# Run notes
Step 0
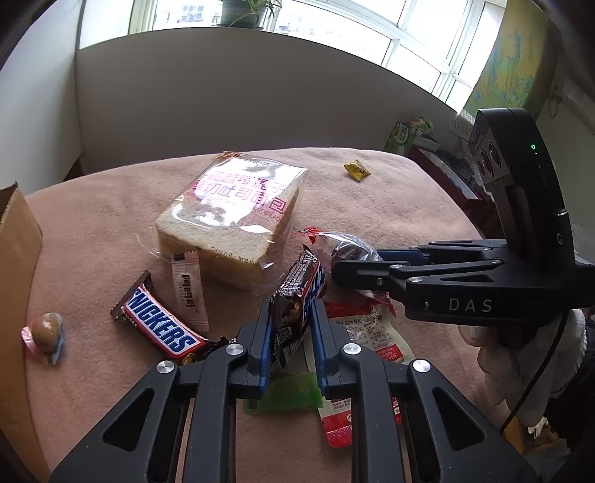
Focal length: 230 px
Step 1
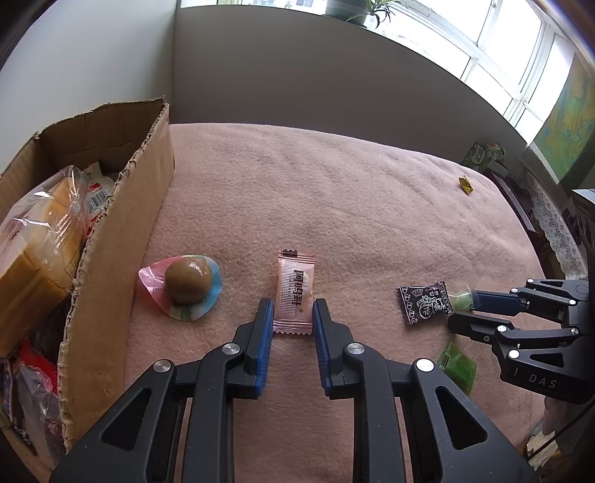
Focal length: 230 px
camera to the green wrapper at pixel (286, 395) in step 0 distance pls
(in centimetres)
about 11.1 centimetres
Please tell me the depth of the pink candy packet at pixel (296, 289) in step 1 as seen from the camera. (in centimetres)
about 12.5 centimetres
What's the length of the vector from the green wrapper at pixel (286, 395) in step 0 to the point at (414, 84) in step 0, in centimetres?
about 96.4 centimetres
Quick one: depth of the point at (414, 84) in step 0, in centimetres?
about 60.5 centimetres
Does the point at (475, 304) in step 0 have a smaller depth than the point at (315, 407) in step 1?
yep
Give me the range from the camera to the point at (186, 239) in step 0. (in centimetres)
about 12.7 centimetres
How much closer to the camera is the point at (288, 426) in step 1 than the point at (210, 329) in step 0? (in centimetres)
3.9 centimetres
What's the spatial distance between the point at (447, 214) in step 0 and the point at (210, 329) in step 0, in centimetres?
about 35.8 centimetres
